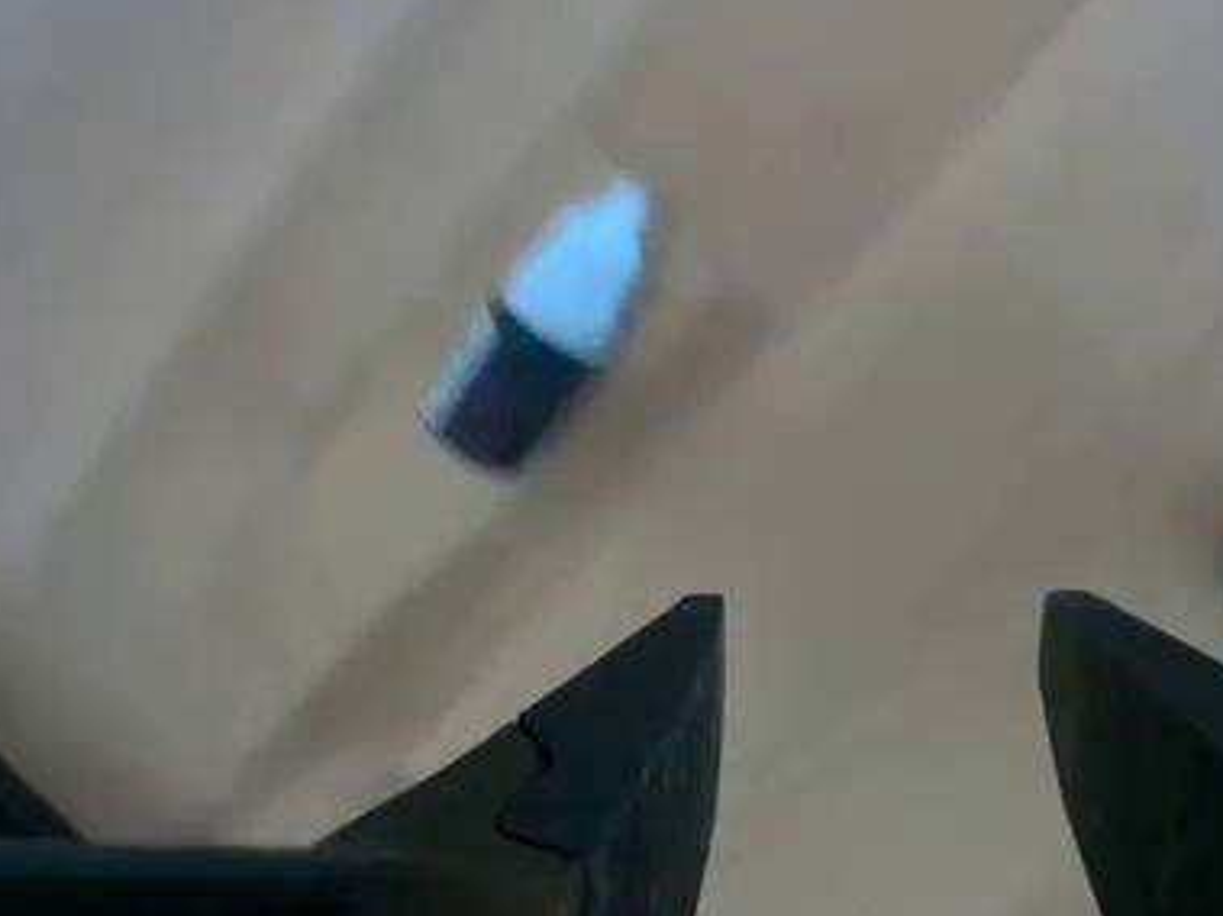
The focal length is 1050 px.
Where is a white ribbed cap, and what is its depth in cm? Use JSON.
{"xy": [572, 282], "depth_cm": 15.6}
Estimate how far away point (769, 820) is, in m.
0.178
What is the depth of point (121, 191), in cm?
18.1
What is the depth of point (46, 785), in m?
0.199
